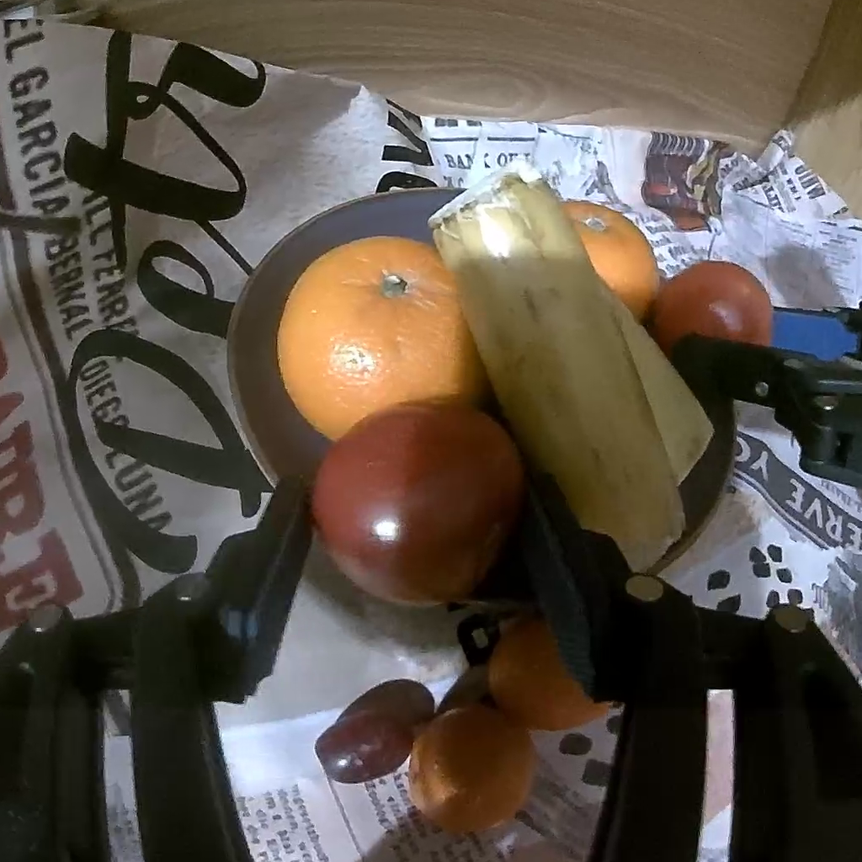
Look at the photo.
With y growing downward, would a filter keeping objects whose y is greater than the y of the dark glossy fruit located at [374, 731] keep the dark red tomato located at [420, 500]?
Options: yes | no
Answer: no
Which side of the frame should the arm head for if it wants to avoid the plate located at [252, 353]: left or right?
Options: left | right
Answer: right
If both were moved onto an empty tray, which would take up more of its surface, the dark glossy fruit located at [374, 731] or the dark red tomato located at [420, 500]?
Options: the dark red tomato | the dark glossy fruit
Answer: the dark red tomato
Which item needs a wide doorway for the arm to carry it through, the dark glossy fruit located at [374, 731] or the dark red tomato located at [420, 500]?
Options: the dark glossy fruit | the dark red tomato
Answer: the dark red tomato
